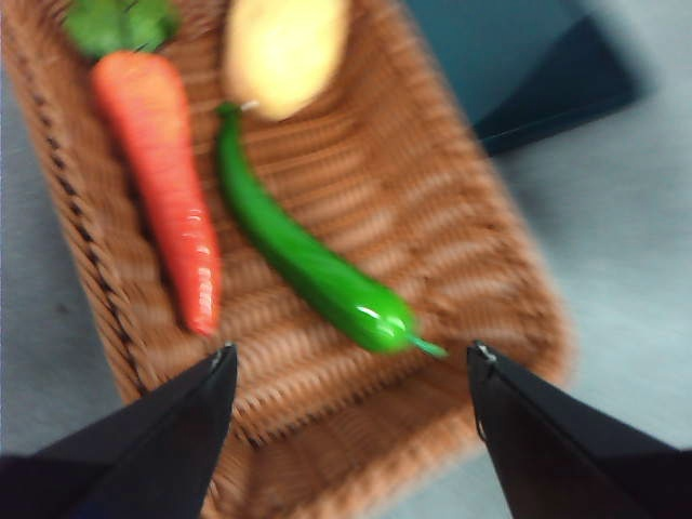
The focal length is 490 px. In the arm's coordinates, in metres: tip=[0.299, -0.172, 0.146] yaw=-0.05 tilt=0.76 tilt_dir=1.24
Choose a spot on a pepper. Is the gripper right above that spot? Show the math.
Pepper: at (314, 263)
Spot straight below the gripper: (292, 400)
Gap right in the image ≈ 0.004 m
Gap up in the image ≈ 0.062 m
Image right, in the arm's axes = (cos(yaw), sin(yaw)) = (cos(-0.05), sin(-0.05)) = (0.999, -0.050)
Image up, in the arm's axes = (-sin(yaw), cos(yaw)) = (0.050, 0.999)
Move = gap right × image right + gap up × image up = 0.004 × (0.999, -0.050) + 0.062 × (0.050, 0.999) = (0.007, 0.062) m
Target = tip + move = (0.299, -0.172) + (0.007, 0.062) = (0.306, -0.110) m
Length of the move = √(0.007² + 0.062²) = 0.062 m
Lined up (within 0.02 m)? 0.062 ≥ 0.02, so no
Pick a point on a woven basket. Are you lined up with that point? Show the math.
Woven basket: at (453, 216)
Spot straight below the gripper: (292, 400)
Gap right in the image ≈ 0.077 m
Gap up in the image ≈ 0.093 m
Image right, in the arm's axes = (cos(yaw), sin(yaw)) = (cos(-0.05), sin(-0.05)) = (0.999, -0.050)
Image up, in the arm's axes = (-sin(yaw), cos(yaw)) = (0.050, 0.999)
Move = gap right × image right + gap up × image up = 0.077 × (0.999, -0.050) + 0.093 × (0.050, 0.999) = (0.082, 0.089) m
Target = tip + move = (0.299, -0.172) + (0.082, 0.089) = (0.381, -0.083) m
Length of the move = √(0.082² + 0.089²) = 0.121 m
Lined up (within 0.02 m)? 0.121 ≥ 0.02, so no
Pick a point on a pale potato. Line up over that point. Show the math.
Pale potato: at (283, 49)
Spot straight below the gripper: (292, 400)
Gap right in the image ≈ -0.019 m
Gap up in the image ≈ 0.162 m
Image right, in the arm's axes = (cos(yaw), sin(yaw)) = (cos(-0.05), sin(-0.05)) = (0.999, -0.050)
Image up, in the arm's axes = (-sin(yaw), cos(yaw)) = (0.050, 0.999)
Move = gap right × image right + gap up × image up = -0.019 × (0.999, -0.050) + 0.162 × (0.050, 0.999) = (-0.011, 0.163) m
Target = tip + move = (0.299, -0.172) + (-0.011, 0.163) = (0.288, -0.009) m
Length of the move = √((-0.011)² + 0.163²) = 0.163 m
Lined up to begin with (within 0.02 m)? 0.163 ≥ 0.02, so no
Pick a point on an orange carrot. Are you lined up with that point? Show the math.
Orange carrot: at (161, 184)
Spot straight below the gripper: (292, 400)
Gap right in the image ≈ -0.070 m
Gap up in the image ≈ 0.095 m
Image right, in the arm's axes = (cos(yaw), sin(yaw)) = (cos(-0.05), sin(-0.05)) = (0.999, -0.050)
Image up, in the arm's axes = (-sin(yaw), cos(yaw)) = (0.050, 0.999)
Move = gap right × image right + gap up × image up = -0.070 × (0.999, -0.050) + 0.095 × (0.050, 0.999) = (-0.065, 0.098) m
Target = tip + move = (0.299, -0.172) + (-0.065, 0.098) = (0.234, -0.074) m
Length of the move = √((-0.065)² + 0.098²) = 0.118 m
Lined up (within 0.02 m)? 0.118 ≥ 0.02, so no
